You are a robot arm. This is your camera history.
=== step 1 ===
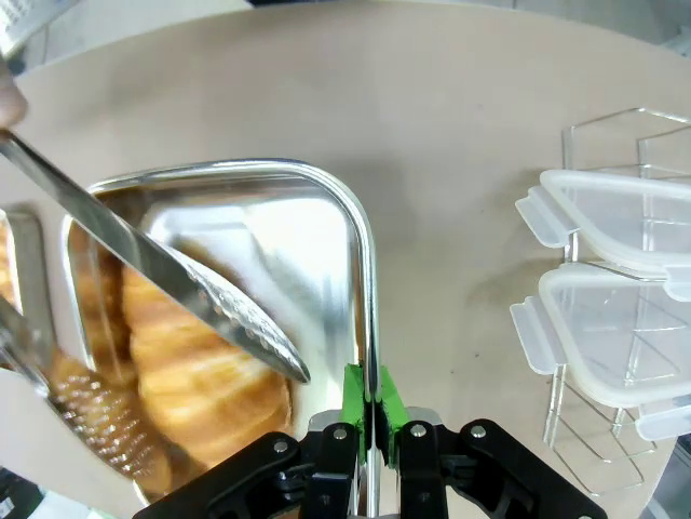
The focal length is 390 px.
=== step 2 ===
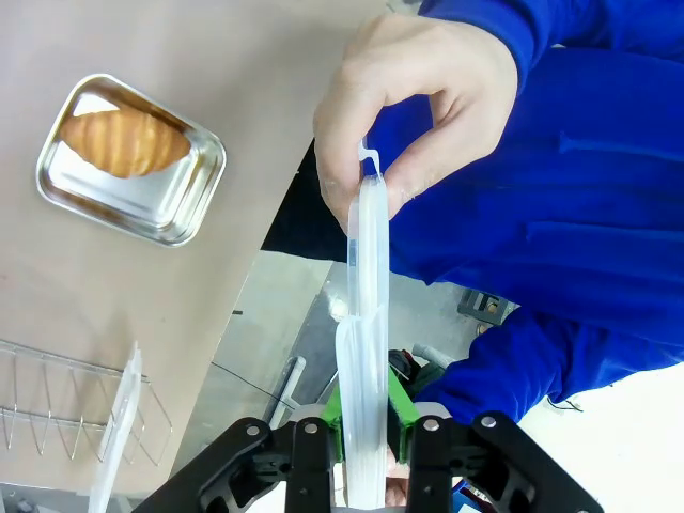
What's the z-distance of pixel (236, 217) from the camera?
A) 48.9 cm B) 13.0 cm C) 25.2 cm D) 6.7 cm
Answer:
A)
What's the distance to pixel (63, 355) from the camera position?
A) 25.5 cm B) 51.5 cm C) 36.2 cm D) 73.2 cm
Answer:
C)
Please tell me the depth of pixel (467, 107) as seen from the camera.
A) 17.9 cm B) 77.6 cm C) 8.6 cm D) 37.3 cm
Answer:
A)
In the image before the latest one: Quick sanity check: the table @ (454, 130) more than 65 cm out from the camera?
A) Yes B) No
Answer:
B)
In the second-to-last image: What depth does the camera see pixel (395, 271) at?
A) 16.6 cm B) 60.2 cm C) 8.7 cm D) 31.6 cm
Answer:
D)
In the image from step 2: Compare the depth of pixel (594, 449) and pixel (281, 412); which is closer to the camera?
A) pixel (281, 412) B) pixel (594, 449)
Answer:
A)
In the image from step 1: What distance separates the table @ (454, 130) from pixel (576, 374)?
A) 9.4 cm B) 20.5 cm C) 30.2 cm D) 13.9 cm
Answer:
B)
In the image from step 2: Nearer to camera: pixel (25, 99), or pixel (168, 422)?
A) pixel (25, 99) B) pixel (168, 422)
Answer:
A)
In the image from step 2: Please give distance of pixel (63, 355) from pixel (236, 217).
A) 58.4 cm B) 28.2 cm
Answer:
B)
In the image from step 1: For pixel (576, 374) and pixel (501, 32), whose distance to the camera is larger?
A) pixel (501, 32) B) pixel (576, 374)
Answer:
A)
